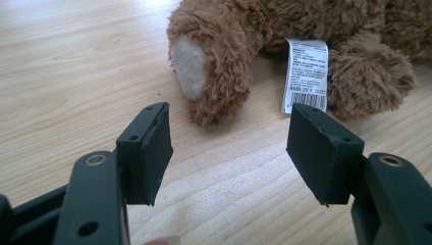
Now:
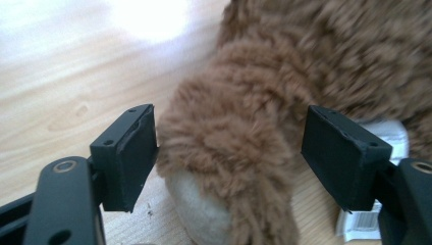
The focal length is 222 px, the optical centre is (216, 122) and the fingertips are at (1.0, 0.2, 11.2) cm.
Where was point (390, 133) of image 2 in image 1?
[316, 45]
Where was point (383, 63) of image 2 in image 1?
out of view
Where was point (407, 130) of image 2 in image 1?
[329, 47]
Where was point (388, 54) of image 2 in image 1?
out of view
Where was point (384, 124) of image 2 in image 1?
[313, 41]
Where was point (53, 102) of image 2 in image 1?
[98, 36]
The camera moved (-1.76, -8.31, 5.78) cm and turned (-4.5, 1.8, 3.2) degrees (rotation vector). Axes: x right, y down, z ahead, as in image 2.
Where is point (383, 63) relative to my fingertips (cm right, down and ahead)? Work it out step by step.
In image 1: out of view, so can't triangulate
Estimated depth ≈ 11.7 cm
Right of the camera = (x - centre x) * depth / focal length = (383 - 216) * 11.7 / 222 = 8.8 cm
Down from the camera = (y - centre y) * depth / focal length = (63 - 122) * 11.7 / 222 = -3.1 cm
From the fingertips = (right, down, depth) - fingertips = (8.8, -3.1, 11.7) - (1.0, 0.2, 11.2) = (7.8, -3.3, 0.5) cm
Between the fingers? no
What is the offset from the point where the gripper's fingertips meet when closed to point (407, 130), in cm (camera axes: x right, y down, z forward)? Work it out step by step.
In image 1: (329, 47)
Lens distortion: small
With the camera's turn undone = (329, 47) rotated by (4.5, -1.8, -3.2) degrees = (319, 22)
Disparity in y = 22 - 130 = -108 px
Pixels from centre = 22 - 122 = -100 px
Depth = (focal length * move down - pixels from centre * move ahead) / disparity = (222 * (-8.31) - (-100) * 5.78) / (-108) = (-1844.82 - (-578)) / (-108) = -1266.82 / (-108) = 11.7 cm
Right of the camera = (x - centre x) * depth / focal length = (407 - 216) * 11.7 / 222 = 10.1 cm
Down from the camera = (y - centre y) * depth / focal length = (130 - 122) * 11.7 / 222 = 0.4 cm
From the fingertips = (right, down, depth) - fingertips = (10.1, 0.4, 11.7) - (1.0, 0.2, 11.2) = (9.1, 0.2, 0.5) cm
Between the fingers? no
